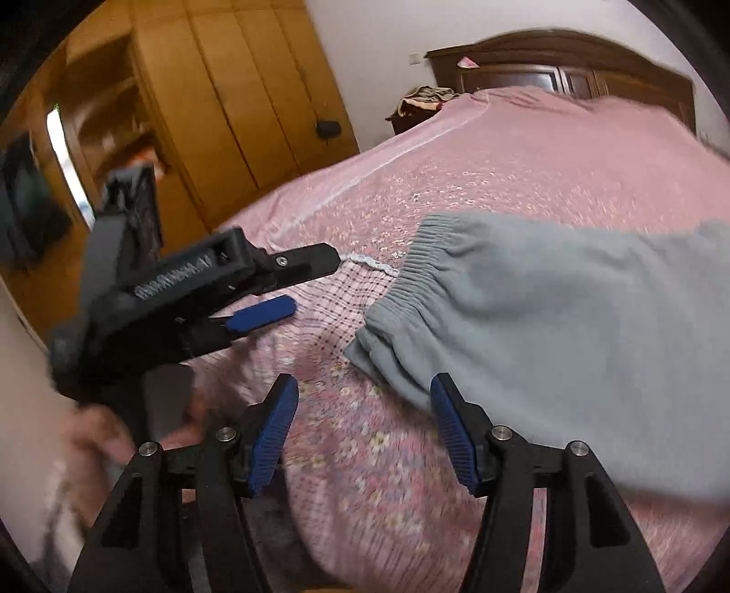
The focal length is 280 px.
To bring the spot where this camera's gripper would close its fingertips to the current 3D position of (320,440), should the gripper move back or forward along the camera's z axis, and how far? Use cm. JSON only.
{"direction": "forward", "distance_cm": 4.7}

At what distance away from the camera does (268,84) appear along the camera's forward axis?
150.7 centimetres

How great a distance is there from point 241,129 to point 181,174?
1.720 ft

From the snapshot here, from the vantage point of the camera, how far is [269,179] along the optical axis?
1.842 meters

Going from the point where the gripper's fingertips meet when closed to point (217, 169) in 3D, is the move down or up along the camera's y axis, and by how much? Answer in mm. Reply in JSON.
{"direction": "up", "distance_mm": 954}

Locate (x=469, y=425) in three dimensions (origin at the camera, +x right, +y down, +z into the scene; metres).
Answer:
(0.034, 0.039, 0.082)

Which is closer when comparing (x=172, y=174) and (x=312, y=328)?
(x=312, y=328)

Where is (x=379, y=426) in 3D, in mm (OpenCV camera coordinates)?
(9, 77, 171)

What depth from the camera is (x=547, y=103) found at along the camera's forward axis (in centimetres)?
103.1

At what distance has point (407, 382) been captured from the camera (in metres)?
0.166

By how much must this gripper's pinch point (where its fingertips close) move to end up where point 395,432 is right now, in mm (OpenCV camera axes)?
(18, 42, 36)

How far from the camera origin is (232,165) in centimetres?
156.2

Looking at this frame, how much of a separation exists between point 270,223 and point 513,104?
165.2 centimetres

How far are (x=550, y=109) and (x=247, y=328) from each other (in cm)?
174.8

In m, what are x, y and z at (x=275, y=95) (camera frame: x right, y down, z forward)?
(-0.687, -1.626, 1.595)

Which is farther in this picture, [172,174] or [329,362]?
[172,174]

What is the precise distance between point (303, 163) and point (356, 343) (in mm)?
2244

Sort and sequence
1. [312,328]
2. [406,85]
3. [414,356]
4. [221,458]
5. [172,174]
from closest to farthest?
[221,458] < [414,356] < [312,328] < [172,174] < [406,85]

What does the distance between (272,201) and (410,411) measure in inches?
19.76

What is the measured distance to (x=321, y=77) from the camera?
1.851 metres

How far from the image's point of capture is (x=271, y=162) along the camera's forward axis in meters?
1.804

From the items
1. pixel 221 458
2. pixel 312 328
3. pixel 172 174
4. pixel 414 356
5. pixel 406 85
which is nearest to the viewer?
pixel 221 458

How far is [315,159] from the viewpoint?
2.101 m

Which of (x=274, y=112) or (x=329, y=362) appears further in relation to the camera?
(x=274, y=112)

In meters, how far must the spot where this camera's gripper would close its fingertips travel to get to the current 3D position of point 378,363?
0.053

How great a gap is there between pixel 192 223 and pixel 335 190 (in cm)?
150.5

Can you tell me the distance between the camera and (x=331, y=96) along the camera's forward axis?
2004 mm
